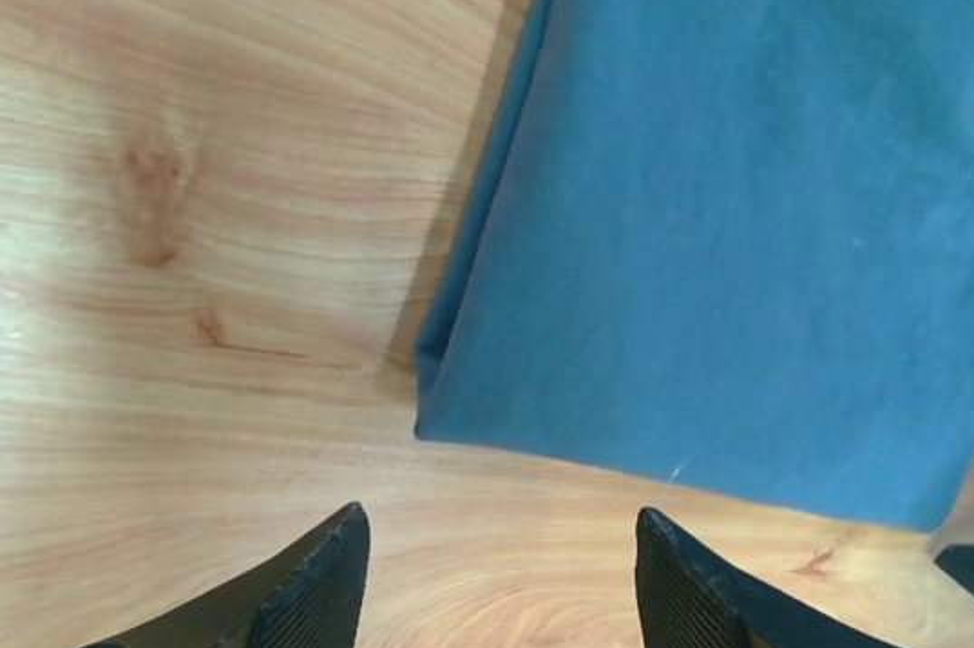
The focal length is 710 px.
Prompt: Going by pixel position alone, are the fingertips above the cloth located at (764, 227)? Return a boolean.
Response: false

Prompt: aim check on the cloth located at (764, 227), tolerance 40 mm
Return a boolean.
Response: false

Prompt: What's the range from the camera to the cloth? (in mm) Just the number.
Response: 213

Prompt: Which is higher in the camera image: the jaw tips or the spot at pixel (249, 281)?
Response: the spot at pixel (249, 281)

